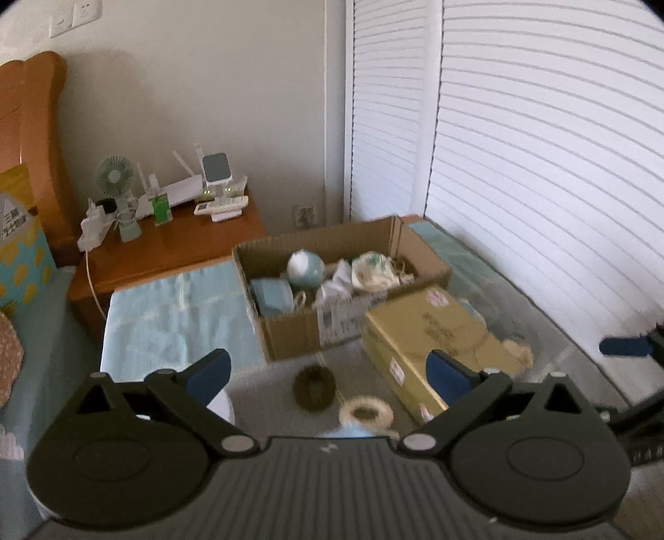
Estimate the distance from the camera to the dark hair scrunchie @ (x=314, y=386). 28.5 centimetres
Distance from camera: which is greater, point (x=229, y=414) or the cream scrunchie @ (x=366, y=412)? the cream scrunchie @ (x=366, y=412)
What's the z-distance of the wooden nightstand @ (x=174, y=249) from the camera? 59.7 centimetres
